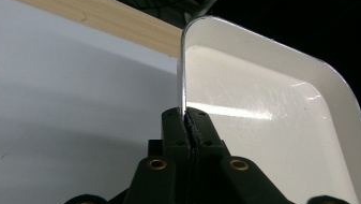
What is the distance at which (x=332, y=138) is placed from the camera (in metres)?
0.18

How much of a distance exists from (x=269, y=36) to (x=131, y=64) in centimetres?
139.0

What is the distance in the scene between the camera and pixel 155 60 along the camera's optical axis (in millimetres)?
271

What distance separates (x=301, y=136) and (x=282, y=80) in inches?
1.75

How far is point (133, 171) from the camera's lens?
18.1cm

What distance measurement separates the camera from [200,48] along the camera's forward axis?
15.7cm

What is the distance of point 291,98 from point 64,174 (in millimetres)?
171

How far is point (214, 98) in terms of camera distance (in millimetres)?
147

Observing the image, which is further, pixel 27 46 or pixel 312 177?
pixel 27 46

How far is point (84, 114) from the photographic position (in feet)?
0.59

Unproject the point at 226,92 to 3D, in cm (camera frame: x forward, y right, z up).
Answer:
(15.6, 3.0, 0.6)

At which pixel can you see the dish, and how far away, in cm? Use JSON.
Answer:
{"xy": [268, 123], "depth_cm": 15.8}

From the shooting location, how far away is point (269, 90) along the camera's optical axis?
6.84 inches

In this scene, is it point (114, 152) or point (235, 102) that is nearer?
point (235, 102)

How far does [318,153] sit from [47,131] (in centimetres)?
19.2

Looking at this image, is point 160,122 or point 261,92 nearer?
point 261,92

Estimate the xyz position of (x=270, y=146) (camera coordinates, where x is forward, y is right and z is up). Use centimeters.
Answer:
(14.8, 5.6, -2.8)

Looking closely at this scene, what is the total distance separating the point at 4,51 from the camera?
16.8cm
